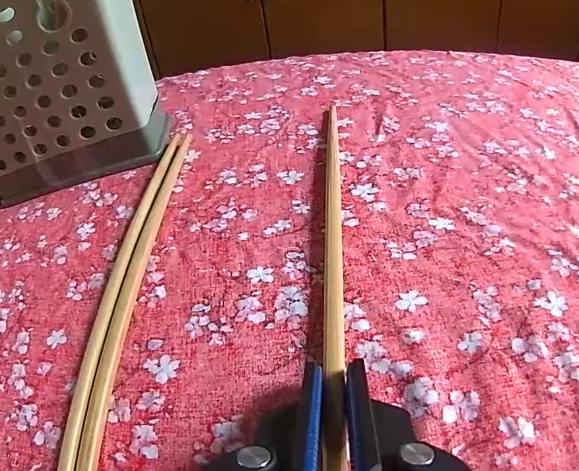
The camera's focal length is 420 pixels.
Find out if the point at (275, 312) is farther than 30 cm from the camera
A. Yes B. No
B. No
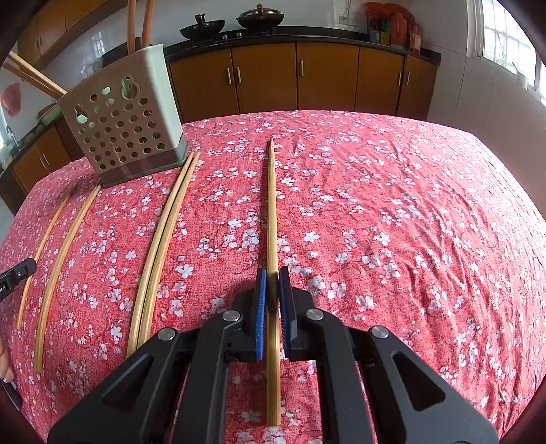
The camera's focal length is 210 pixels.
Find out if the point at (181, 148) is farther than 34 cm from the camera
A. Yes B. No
B. No
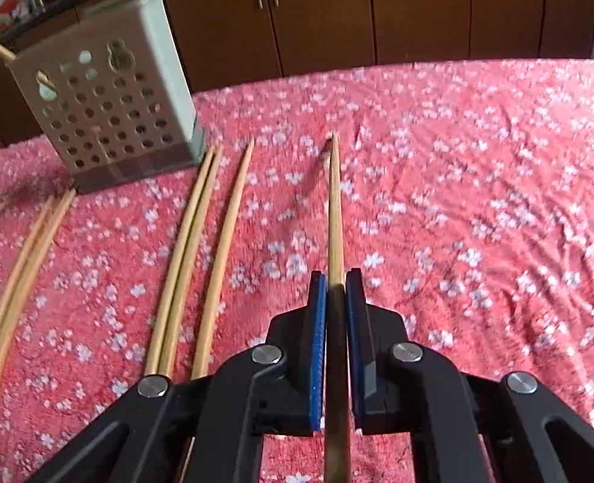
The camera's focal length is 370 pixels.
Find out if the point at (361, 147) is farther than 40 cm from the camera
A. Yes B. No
B. No
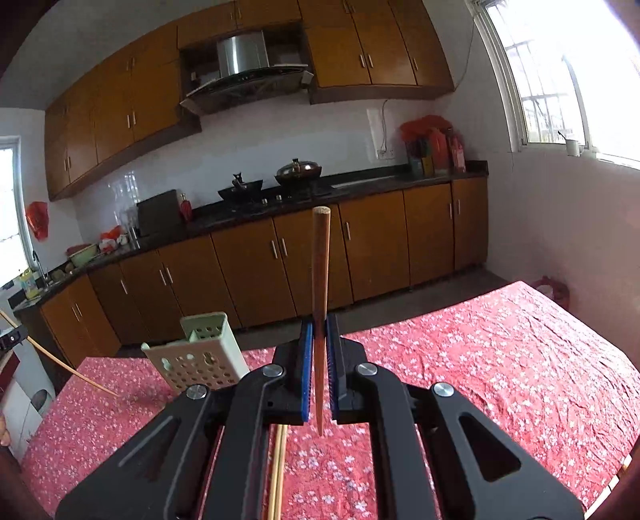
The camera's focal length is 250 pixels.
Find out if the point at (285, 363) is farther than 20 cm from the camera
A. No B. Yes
A. No
